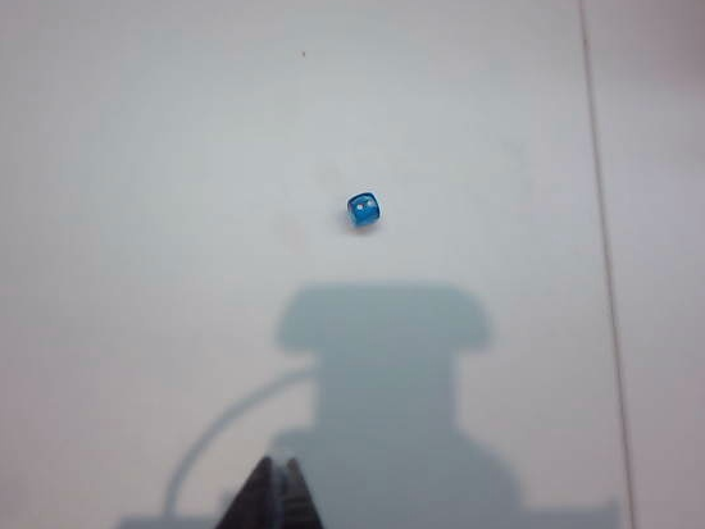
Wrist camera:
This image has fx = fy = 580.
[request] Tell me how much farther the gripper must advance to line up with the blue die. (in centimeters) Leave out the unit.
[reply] 16.0
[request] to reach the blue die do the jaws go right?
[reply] yes
